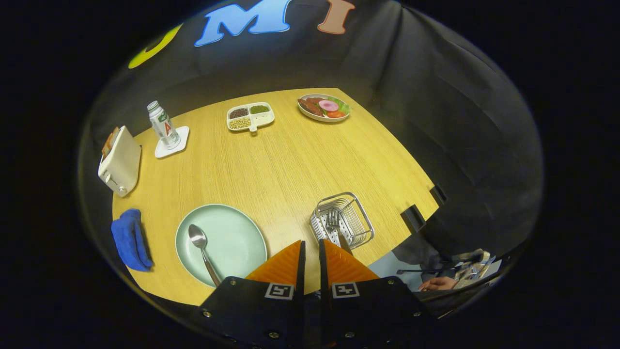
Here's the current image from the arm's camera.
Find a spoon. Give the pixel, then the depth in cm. (202, 246), 21.6 cm
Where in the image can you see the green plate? (232, 228)
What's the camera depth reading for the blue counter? Can't see any blue counter.
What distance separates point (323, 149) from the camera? 45.7 cm.
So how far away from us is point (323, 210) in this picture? 30.3 cm.
